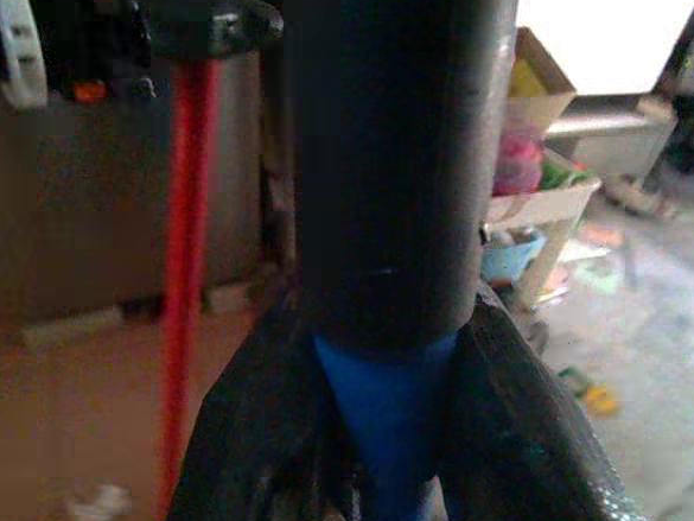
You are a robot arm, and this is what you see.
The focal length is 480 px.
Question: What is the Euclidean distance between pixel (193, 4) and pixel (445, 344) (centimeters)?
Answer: 21.3 cm

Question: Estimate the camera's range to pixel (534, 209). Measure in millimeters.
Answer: 1067 mm

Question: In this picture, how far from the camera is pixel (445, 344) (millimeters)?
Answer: 63 mm

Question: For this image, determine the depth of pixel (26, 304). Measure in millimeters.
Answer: 968 mm

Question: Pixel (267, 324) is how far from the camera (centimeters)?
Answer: 7.3 cm

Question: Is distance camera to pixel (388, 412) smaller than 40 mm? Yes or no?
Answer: no

